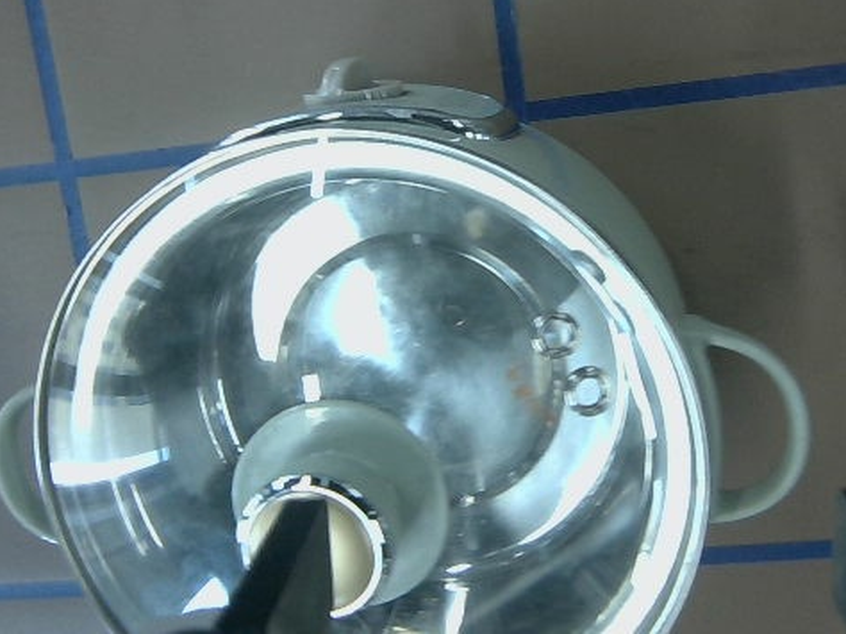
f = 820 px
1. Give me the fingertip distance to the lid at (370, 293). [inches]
7.4
